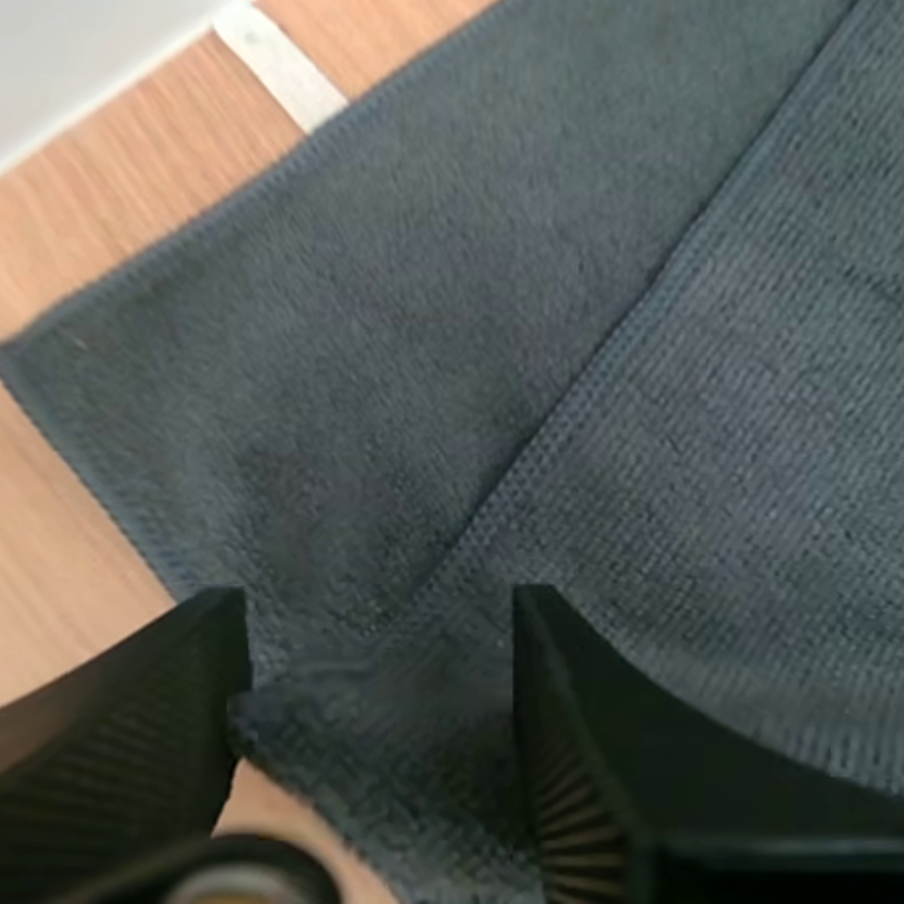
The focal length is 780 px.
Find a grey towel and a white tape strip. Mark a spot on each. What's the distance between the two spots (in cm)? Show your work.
Grey towel: at (803, 487), depth ≈ 14.7 cm
White tape strip: at (283, 68), depth ≈ 15.9 cm
Difference across the image ≈ 13.3 cm
Depth difference = 15.9 - 14.7 = 1.2 cm
Straight-line distance = √(difference across the image² + depth difference²) = √(13.3² + 1.2²) = 13.4 cm
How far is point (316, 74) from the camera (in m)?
0.159
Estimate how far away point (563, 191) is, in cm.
15.4
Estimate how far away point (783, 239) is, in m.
0.154
